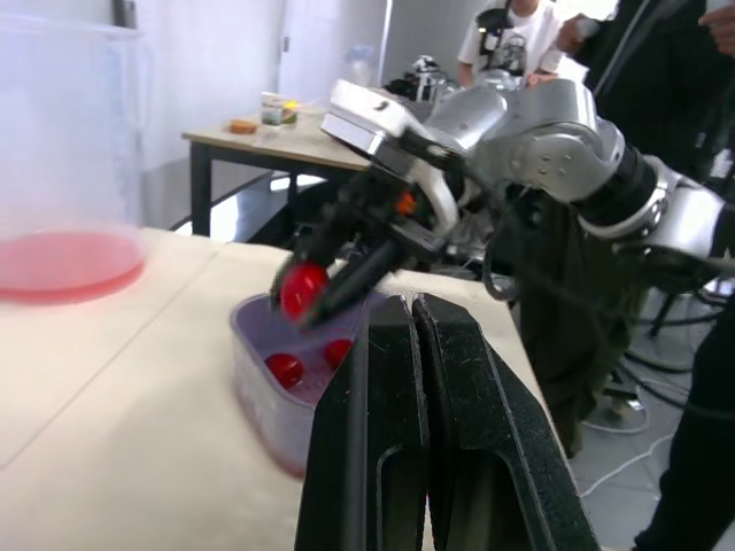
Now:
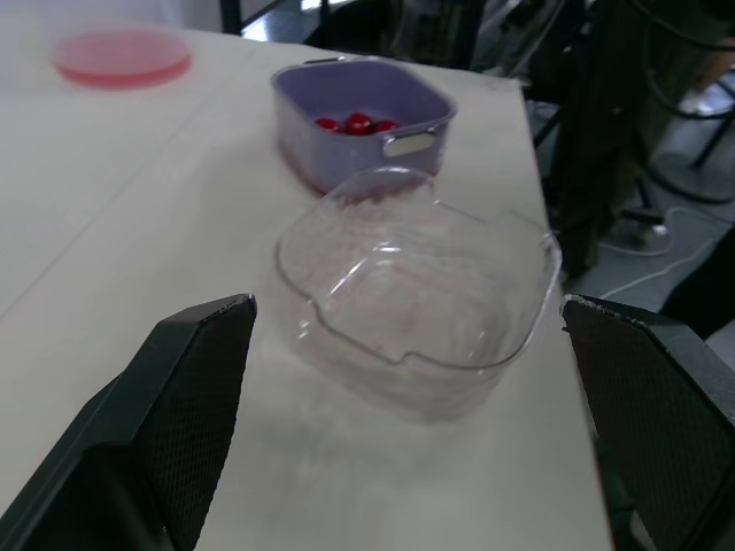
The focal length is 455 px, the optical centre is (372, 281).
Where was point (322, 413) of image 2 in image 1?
out of view
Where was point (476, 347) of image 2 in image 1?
out of view
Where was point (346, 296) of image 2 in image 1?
out of view
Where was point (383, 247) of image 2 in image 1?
out of view
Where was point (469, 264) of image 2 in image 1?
out of view
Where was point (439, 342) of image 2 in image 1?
out of view
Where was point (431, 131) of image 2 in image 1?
hidden
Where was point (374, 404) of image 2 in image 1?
out of view
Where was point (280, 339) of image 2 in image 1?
out of view
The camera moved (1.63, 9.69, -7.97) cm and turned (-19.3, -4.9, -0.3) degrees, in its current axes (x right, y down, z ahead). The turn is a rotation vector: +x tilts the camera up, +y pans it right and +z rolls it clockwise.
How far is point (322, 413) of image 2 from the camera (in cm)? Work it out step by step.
Match in image 1: out of view, so can't triangulate
Estimated depth ~ 26.7 cm
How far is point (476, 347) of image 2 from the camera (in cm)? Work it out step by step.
Match in image 1: out of view, so can't triangulate
Estimated depth ~ 31.5 cm
